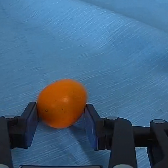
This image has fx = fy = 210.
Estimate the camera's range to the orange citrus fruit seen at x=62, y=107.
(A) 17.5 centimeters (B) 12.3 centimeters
(B)
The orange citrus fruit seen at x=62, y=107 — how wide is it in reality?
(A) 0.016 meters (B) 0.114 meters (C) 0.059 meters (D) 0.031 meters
(D)
